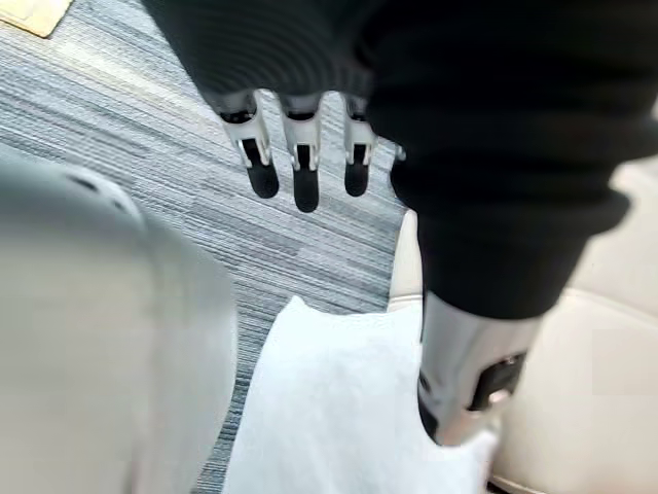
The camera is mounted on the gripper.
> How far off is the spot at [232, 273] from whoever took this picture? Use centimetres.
around 55.1 centimetres
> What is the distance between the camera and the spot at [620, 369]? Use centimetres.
around 30.1 centimetres
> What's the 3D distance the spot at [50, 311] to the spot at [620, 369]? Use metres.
around 0.430 metres
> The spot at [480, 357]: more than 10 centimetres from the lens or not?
no
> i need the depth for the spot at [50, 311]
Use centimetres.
around 9.9 centimetres
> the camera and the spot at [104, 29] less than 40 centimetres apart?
no
